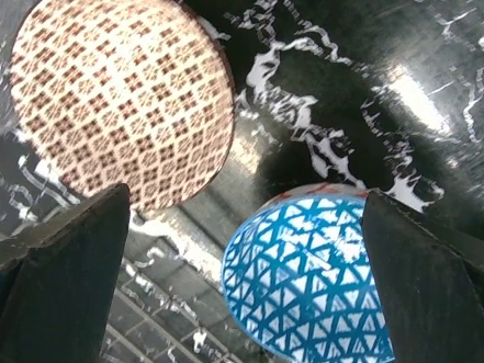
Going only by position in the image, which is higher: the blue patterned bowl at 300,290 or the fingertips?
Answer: The fingertips.
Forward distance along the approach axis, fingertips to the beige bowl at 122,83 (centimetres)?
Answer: Around 6.6 centimetres.
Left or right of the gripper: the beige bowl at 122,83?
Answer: Left.
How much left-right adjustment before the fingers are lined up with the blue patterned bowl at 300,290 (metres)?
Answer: Right by 0.032 metres.
